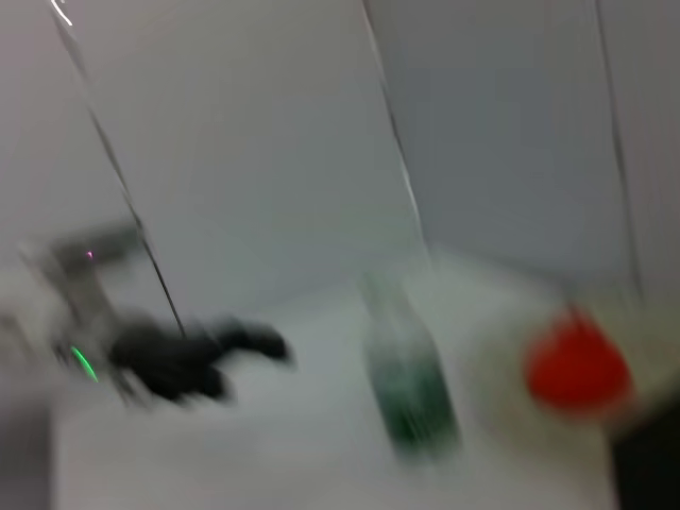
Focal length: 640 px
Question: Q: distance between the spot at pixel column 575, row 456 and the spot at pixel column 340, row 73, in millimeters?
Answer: 637

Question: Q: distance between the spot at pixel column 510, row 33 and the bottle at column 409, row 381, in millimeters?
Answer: 419

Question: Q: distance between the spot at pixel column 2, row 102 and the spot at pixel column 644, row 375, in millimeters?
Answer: 774

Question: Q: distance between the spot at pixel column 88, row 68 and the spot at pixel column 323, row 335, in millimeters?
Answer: 487

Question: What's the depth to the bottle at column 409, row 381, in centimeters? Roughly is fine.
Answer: 57

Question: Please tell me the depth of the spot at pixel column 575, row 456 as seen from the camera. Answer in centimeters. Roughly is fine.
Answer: 53

